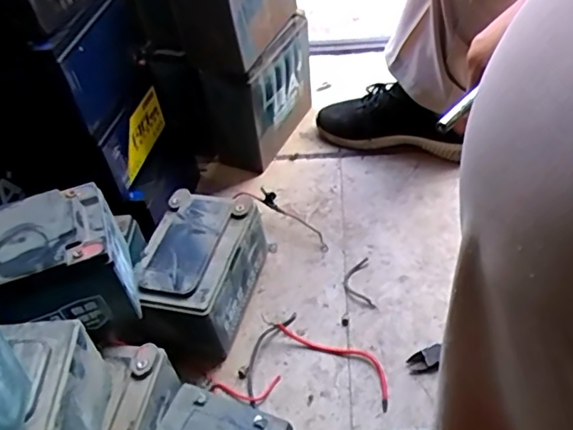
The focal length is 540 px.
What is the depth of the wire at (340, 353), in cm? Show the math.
Edge pixels: (275, 324), (387, 410)
True size ≈ 14.6 cm
Size in the image = sqrt((387 - 275)^2 + (410 - 324)^2) = 141 px
Distance = focal length * true size / size in the image = 540 * 14.6 / 141 = 55.9 cm
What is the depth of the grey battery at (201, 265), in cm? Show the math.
Edge pixels: (229, 198), (170, 351)
True size ≈ 18.0 cm
Size in the image = sqrt((229 - 170)^2 + (351 - 198)^2) = 164 px
Distance = focal length * true size / size in the image = 540 * 18.0 / 164 = 59.3 cm
